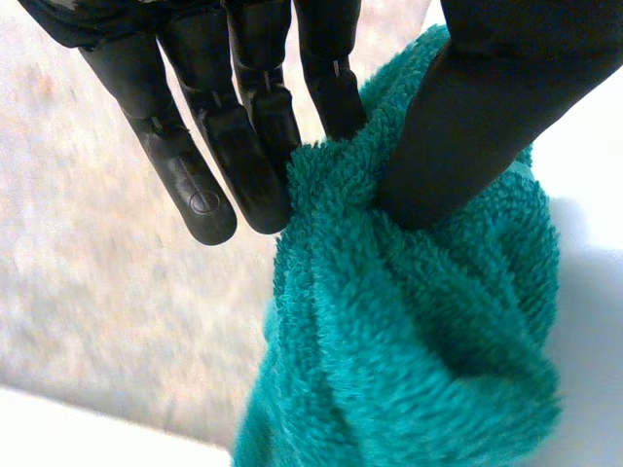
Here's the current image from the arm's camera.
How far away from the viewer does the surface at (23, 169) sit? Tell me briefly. Approximately 42.1 centimetres.
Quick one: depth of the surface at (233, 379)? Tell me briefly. 45.4 centimetres or so.
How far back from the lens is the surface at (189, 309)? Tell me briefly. I'd say 45.0 centimetres.
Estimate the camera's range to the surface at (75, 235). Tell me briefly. Maybe 42.7 centimetres.
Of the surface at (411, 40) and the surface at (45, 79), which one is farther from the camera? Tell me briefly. The surface at (411, 40) sits farther back.
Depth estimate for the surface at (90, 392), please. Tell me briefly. Approximately 41.5 centimetres.
